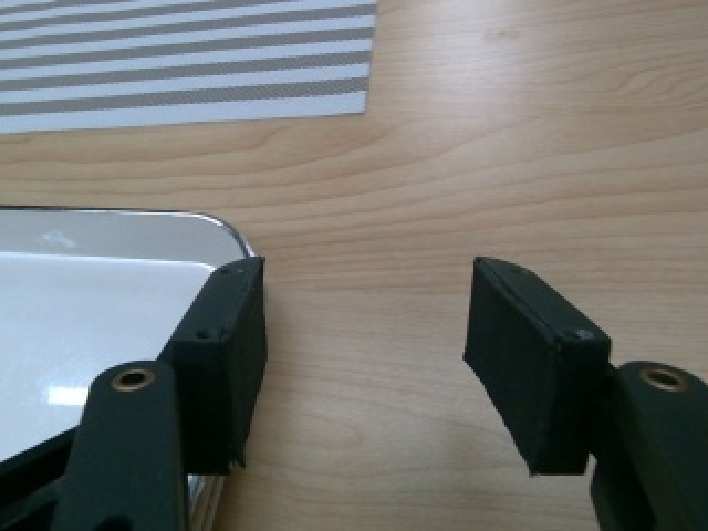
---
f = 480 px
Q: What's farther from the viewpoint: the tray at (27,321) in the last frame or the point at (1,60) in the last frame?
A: the point at (1,60) in the last frame
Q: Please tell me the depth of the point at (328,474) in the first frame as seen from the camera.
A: approximately 13.2 cm
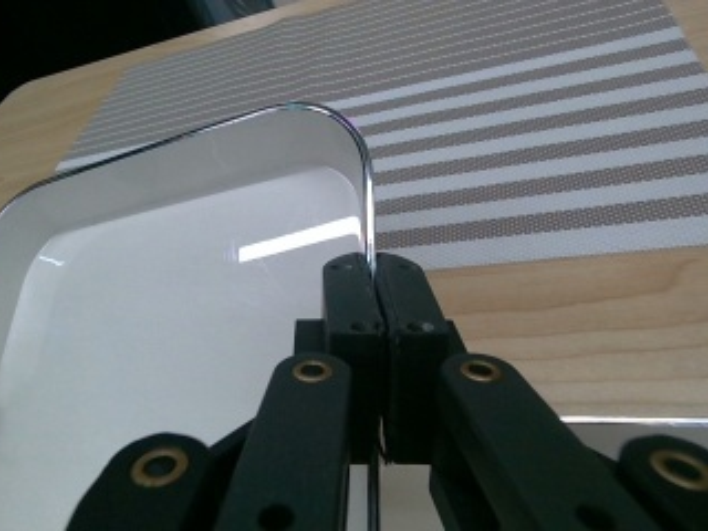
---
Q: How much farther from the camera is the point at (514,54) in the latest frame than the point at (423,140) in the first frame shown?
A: 9.4 cm
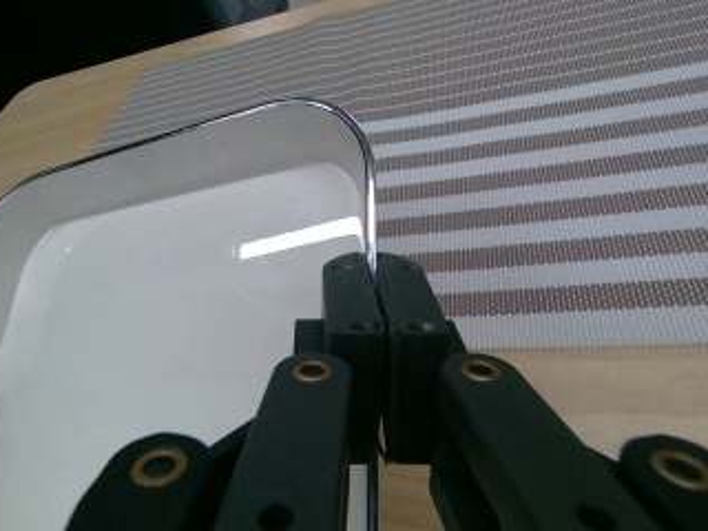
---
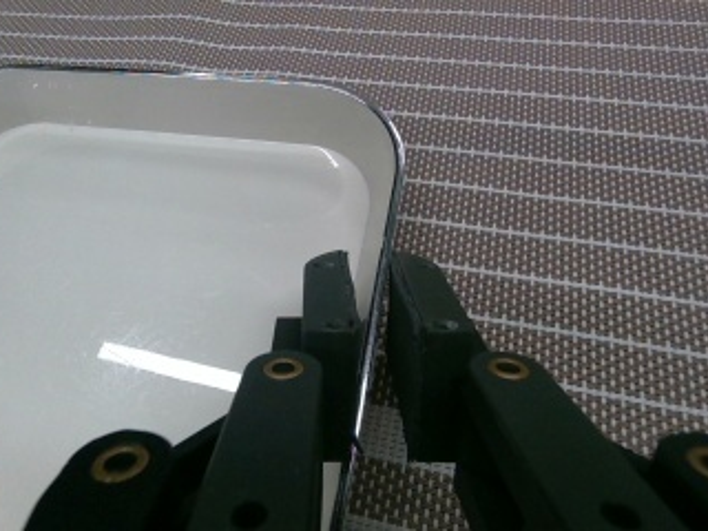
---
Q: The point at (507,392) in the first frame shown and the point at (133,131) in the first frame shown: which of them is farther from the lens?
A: the point at (133,131) in the first frame shown
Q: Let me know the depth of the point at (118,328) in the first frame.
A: approximately 16.1 cm
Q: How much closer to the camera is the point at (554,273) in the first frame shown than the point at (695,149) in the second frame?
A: 5.6 cm
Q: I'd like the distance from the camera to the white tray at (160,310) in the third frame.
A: approximately 16.6 cm
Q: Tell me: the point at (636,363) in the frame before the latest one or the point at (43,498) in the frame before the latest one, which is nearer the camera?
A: the point at (43,498) in the frame before the latest one
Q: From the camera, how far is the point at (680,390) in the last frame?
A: approximately 10.2 cm
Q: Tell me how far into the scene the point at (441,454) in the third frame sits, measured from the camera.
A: approximately 7.5 cm
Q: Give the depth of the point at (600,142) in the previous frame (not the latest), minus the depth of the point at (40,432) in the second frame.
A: 7.7 cm
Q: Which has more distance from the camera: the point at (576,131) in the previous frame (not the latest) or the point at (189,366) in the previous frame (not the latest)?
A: the point at (576,131) in the previous frame (not the latest)
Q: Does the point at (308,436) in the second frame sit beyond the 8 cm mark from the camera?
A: nope
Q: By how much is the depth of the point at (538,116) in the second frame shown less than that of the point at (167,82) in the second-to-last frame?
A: 15.0 cm
